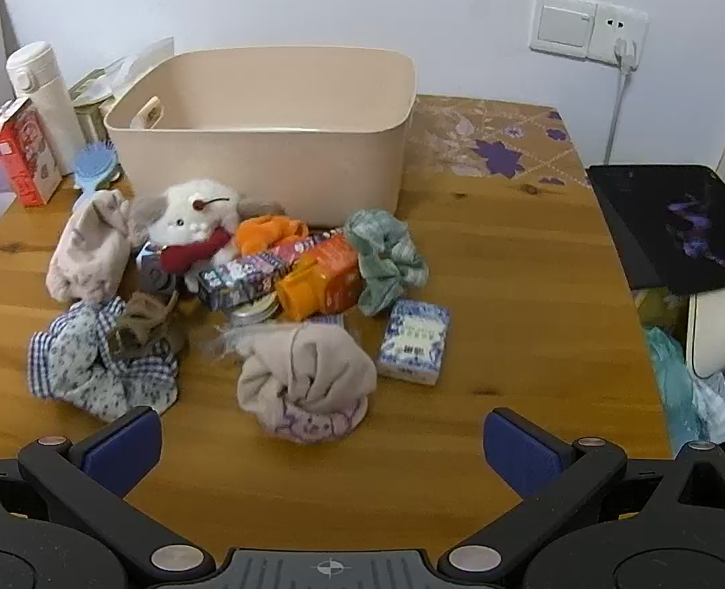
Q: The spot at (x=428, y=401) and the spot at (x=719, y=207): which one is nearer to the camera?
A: Comparing the spot at (x=428, y=401) and the spot at (x=719, y=207), the smaller distance from the camera belongs to the spot at (x=428, y=401).
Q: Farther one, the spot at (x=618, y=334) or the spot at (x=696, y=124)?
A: For the spot at (x=618, y=334) versus the spot at (x=696, y=124), the deeper object is the spot at (x=696, y=124).
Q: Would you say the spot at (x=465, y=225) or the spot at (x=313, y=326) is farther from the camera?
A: Between the spot at (x=465, y=225) and the spot at (x=313, y=326), the object deeper in the scene is the spot at (x=465, y=225).
